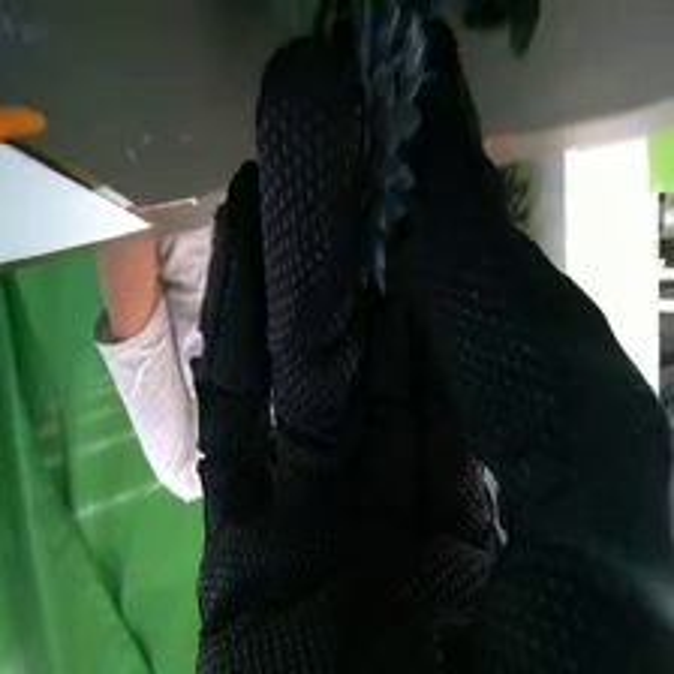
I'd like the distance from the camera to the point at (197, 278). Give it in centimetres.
The camera is 61.6 centimetres from the point at (197, 278).
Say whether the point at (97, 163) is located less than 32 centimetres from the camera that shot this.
yes
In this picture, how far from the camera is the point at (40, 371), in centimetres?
104.6 centimetres.
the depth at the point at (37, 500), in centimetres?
105.8 centimetres, roughly.
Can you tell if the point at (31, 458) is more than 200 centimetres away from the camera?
no
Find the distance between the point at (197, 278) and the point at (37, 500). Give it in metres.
My estimate is 0.891 metres.
